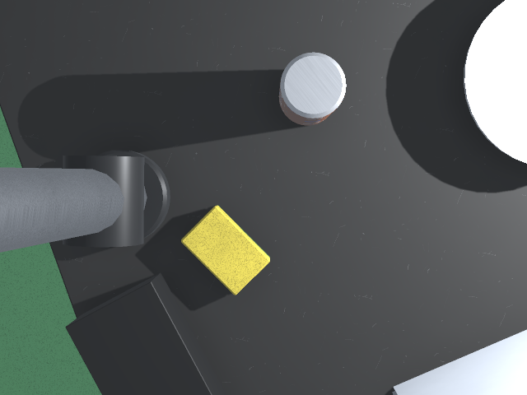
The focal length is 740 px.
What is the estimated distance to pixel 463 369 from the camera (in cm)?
83.2

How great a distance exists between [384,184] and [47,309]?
95.9 cm

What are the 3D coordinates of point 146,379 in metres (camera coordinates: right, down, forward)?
(-0.126, 0.197, 0.802)

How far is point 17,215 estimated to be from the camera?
1.696 feet

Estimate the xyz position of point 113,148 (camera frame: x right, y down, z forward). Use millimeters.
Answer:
(-175, -57, 868)

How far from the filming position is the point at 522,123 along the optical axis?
0.857m

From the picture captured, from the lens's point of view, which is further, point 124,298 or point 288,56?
point 288,56

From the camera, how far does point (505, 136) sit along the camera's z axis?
843mm

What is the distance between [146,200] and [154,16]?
215 millimetres

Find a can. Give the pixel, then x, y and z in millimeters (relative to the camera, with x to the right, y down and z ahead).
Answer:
(311,88), at (48, -109, 742)

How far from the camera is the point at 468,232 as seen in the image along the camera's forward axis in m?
0.867

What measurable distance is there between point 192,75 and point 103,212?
25.1 centimetres

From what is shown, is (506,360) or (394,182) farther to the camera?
(394,182)

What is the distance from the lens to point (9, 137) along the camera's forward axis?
156.0 centimetres

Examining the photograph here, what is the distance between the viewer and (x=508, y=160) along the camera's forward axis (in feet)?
2.835

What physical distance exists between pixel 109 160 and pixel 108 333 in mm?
201

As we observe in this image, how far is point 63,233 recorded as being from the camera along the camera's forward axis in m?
0.612
